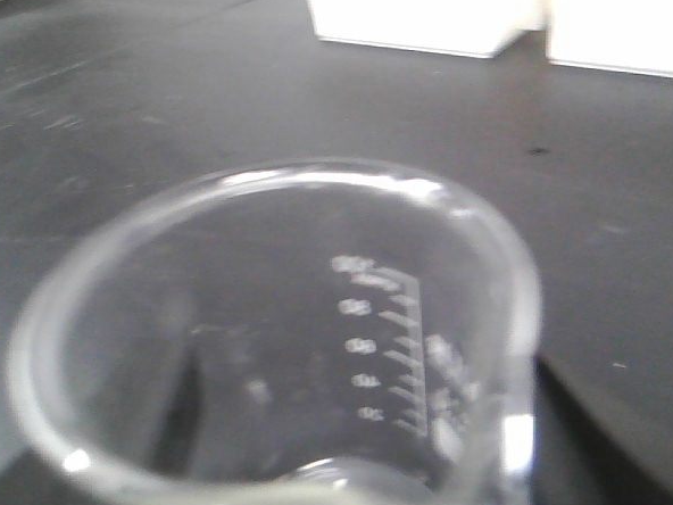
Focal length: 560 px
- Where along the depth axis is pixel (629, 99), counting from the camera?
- The depth is 11.3 inches.
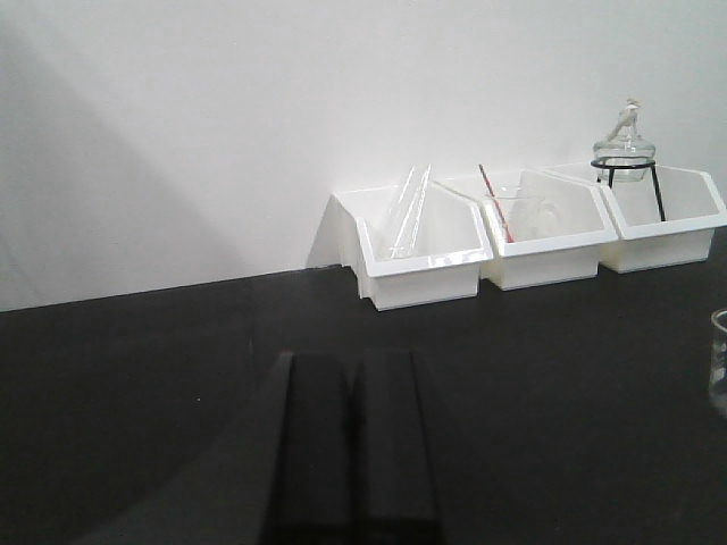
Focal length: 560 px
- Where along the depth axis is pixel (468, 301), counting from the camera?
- The depth is 26.2 inches.
